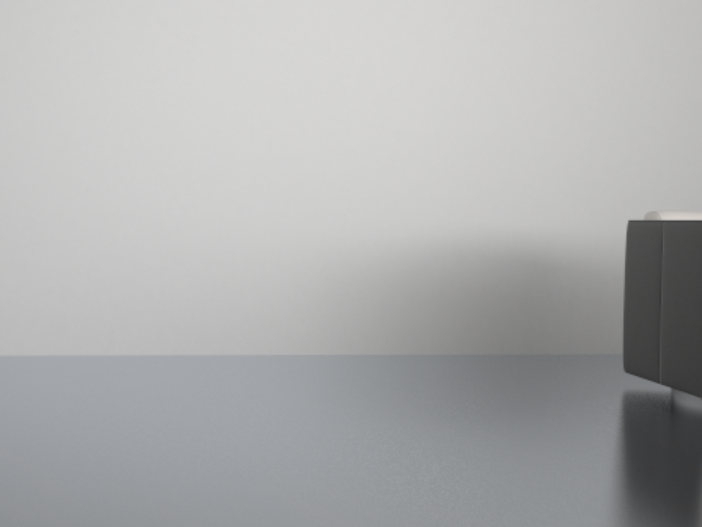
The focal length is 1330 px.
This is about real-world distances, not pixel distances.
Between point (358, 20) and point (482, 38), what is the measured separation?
27.8 inches

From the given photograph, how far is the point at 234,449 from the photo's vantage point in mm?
3432

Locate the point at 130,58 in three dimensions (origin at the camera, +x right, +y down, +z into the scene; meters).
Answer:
(-0.93, -0.87, 5.51)

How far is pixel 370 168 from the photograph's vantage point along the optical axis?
6.17 meters

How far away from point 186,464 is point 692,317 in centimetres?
231

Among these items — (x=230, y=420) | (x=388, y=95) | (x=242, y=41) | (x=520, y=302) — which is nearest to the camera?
(x=230, y=420)

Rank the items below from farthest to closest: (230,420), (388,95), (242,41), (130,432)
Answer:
1. (388,95)
2. (242,41)
3. (230,420)
4. (130,432)

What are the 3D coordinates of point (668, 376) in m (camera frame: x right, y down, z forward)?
(1.15, 0.40, 5.07)

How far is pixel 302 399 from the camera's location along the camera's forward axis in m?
4.49

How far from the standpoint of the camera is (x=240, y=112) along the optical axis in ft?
19.0

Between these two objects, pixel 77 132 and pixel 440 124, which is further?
pixel 440 124

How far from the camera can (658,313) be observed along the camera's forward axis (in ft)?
17.0

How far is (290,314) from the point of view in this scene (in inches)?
235

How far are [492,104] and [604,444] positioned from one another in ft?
9.56

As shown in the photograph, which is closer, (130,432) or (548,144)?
(130,432)

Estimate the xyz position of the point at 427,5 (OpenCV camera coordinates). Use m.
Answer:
(0.36, -1.22, 6.30)

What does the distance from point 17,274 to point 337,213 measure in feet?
5.03

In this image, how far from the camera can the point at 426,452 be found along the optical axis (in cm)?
358

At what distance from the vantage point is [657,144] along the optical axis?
23.3 ft

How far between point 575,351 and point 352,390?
2.32 meters

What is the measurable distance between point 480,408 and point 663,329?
3.15 ft

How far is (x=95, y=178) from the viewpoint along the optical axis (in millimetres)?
5457

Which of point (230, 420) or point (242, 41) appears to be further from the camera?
point (242, 41)
